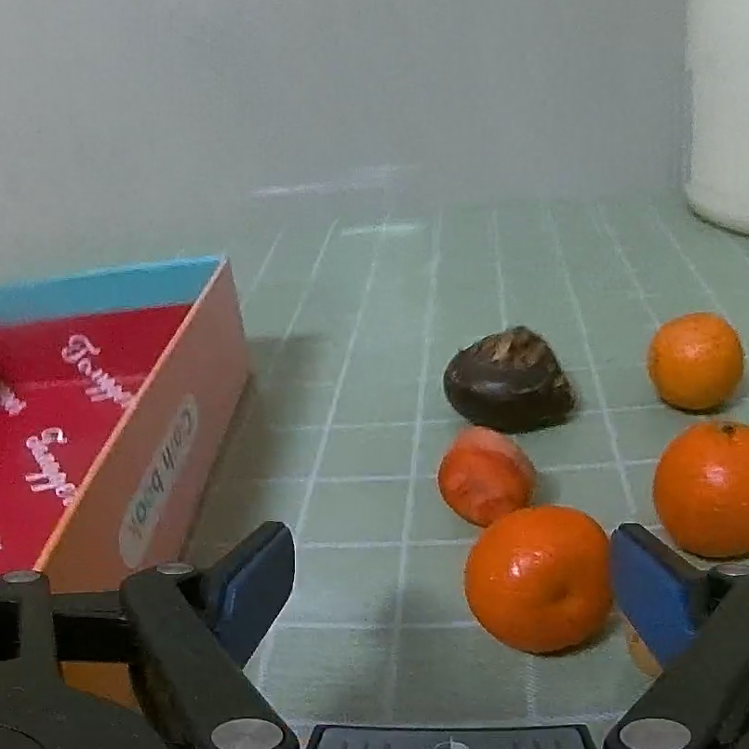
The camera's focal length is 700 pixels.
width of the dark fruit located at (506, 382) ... 0.04 meters.
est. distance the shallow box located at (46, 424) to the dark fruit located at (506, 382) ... 0.21 meters.
